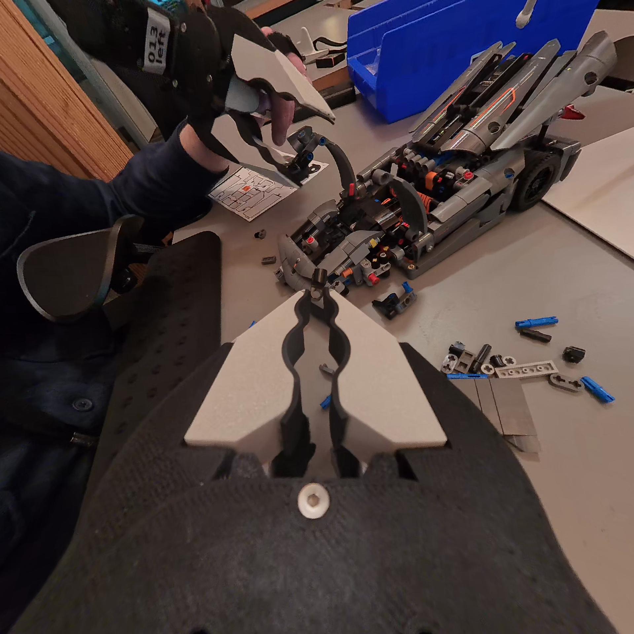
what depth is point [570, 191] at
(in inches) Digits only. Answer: 9.3
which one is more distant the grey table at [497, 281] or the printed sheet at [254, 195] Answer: printed sheet
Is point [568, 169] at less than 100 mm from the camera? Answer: No.
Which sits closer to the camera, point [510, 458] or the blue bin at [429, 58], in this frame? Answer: point [510, 458]
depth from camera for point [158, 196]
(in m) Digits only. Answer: 0.364
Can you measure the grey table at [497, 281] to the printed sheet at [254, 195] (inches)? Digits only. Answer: 13.6
